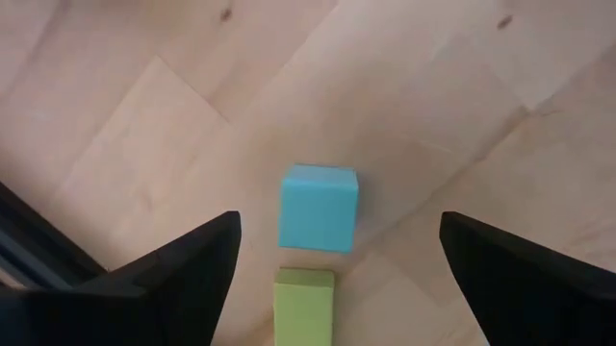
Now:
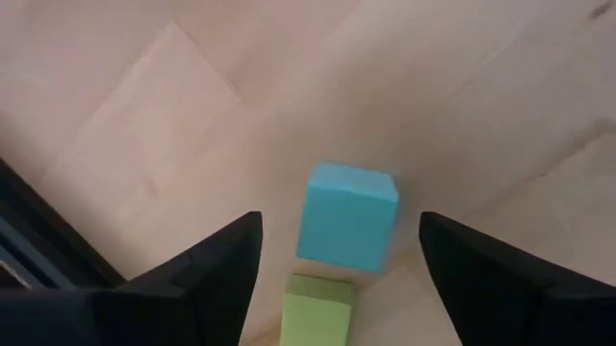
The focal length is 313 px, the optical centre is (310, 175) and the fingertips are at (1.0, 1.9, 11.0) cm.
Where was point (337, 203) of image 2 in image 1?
[306, 196]
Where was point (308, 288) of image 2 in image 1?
[294, 276]
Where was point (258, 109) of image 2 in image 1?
[237, 124]
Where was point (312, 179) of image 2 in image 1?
[284, 177]
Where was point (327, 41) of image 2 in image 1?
[292, 61]
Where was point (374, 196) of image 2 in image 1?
[340, 188]
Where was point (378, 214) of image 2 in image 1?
[344, 204]
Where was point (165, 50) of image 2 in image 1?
[152, 81]
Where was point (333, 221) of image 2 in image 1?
[305, 211]
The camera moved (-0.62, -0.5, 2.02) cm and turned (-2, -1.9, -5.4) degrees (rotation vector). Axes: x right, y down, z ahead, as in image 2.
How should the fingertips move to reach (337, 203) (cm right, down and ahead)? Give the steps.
Match in image 1: (306, 196)
Lens distortion: small
With the camera's turn undone = (306, 196) rotated by (2, 1.9, 5.4) degrees = (315, 185)
Shift in x = 315 − 337 = -22 px
Pixels from centre = 315 − 310 = 5 px
Depth = (focal length × move right − pixels from centre × move ahead) ÷ shift = (313 × (-0.62) − 5 × 2.02) ÷ (-22) = (-194.06 − 10.1) ÷ (-22) = -204.16 ÷ (-22) = 9.3 cm
Right of the camera = (x − centre x) × depth ÷ focal length = (337 − 310) × 9.3 ÷ 313 = 0.8 cm
Down from the camera = (y − centre y) × depth ÷ focal length = (203 − 175) × 9.3 ÷ 313 = 0.8 cm
Offset = (right, down, depth) − fingertips = (0.8, 0.8, 9.3) − (1.0, 1.9, 11.0) = (-0.2, -1.1, -1.7) cm
Is that point where the fingertips would close? maybe
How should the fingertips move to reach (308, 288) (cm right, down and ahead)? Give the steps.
Match in image 1: (294, 276)
Lens distortion: small
With the camera's turn undone = (294, 276) rotated by (2, 1.9, 5.4) degrees = (296, 262)
Shift in y = 262 − 288 = -26 px
Pixels from centre = 262 − 175 = 87 px
Depth = (focal length × move down − pixels from centre × move ahead) ÷ shift = (313 × (-0.5) − 87 × 2.02) ÷ (-26) = (-156.5 − 175.74) ÷ (-26) = -332.24 ÷ (-26) = 12.8 cm
Right of the camera = (x − centre x) × depth ÷ focal length = (308 − 310) × 12.8 ÷ 313 = -0.1 cm
Down from the camera = (y − centre y) × depth ÷ focal length = (288 − 175) × 12.8 ÷ 313 = 4.6 cm
Offset = (right, down, depth) − fingertips = (-0.1, 4.6, 12.8) − (1.0, 1.9, 11.0) = (-1.1, 2.7, 1.8) cm
Is that point where the fingertips would close? no
